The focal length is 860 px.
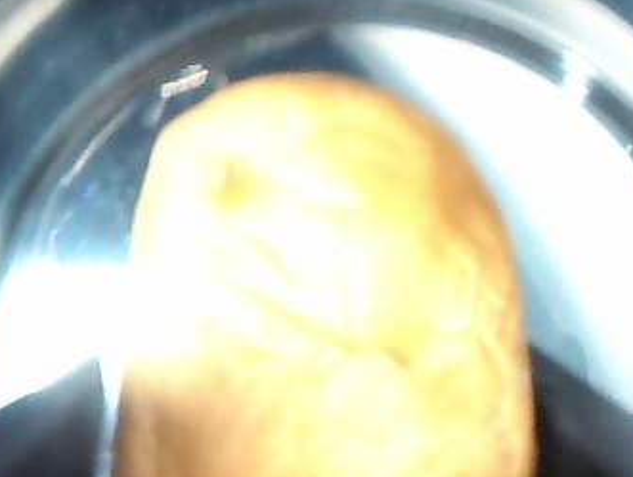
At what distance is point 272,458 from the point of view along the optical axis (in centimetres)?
8.9

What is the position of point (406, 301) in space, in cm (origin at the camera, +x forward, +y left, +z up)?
(9.1, -0.9, -0.7)

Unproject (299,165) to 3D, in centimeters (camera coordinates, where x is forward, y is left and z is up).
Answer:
(9.5, 0.2, 0.8)

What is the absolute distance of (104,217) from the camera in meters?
0.15

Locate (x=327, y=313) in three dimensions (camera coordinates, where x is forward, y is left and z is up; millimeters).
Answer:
(90, -1, -8)

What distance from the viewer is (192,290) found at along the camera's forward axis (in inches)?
3.69

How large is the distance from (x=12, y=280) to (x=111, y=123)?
3.3cm

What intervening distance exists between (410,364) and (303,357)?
0.036 feet

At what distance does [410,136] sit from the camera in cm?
10.0

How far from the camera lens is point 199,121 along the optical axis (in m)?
0.10

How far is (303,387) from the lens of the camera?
0.09 meters

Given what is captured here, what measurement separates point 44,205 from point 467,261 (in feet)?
0.28

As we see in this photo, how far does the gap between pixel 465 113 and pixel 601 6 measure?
0.03 meters

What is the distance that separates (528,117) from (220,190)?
0.08 m

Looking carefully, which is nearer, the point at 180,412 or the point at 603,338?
the point at 180,412

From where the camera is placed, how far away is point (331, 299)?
0.09m

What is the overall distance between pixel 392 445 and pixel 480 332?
0.051 ft

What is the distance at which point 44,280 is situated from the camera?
0.502ft

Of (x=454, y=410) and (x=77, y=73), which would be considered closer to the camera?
(x=454, y=410)

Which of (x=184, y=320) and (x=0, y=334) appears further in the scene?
(x=0, y=334)

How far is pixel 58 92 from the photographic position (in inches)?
5.68
